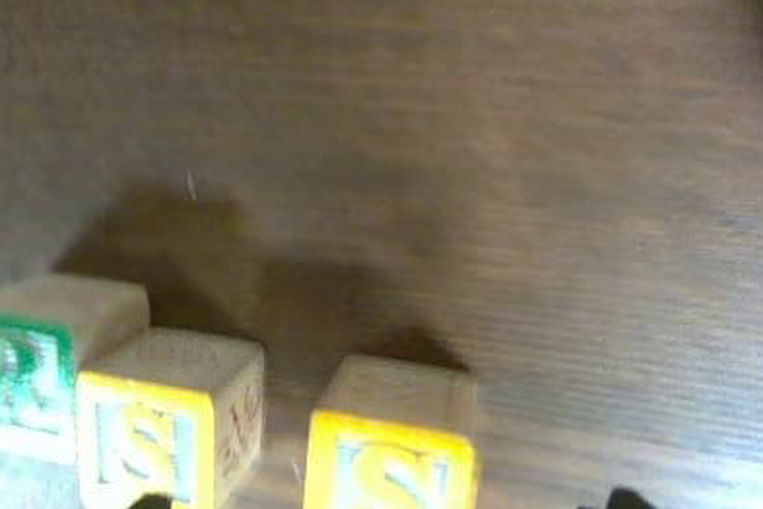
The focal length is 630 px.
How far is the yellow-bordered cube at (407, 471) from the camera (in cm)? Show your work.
Real size ≈ 3.2 cm
Edge pixels: (309, 455), (476, 483)
Size in the image = √((476 - 309)² + (483 - 455)²) = 169 px
Distance = focal length × real size / size in the image = 630 × 3.2 / 169 = 11.9 cm
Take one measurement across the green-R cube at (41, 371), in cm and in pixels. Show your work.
Real size ≈ 4.3 cm
Edge pixels: (31, 455), (54, 274)
Size in the image = √((54 - 31)² + (455 - 274)²) = 182 px
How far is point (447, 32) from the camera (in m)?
0.126
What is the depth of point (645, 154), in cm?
12.4
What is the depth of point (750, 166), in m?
0.120
